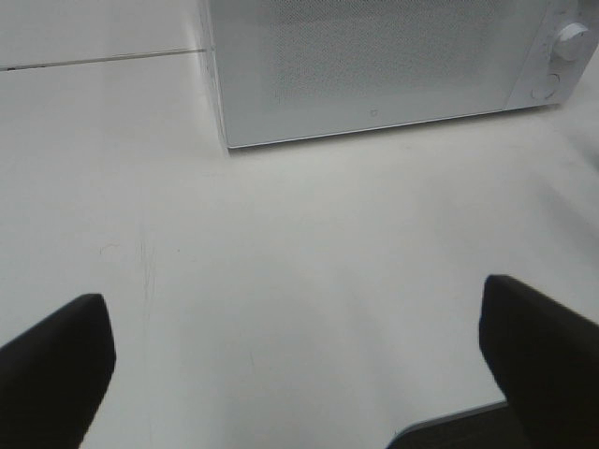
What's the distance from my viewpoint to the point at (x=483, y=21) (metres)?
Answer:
0.489
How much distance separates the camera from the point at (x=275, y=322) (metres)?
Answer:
0.397
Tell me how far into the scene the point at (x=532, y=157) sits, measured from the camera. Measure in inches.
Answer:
21.9
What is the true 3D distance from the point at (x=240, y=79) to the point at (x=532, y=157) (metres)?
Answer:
0.357
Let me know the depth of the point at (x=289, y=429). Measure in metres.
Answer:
0.339
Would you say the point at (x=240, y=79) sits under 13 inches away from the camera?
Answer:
No.
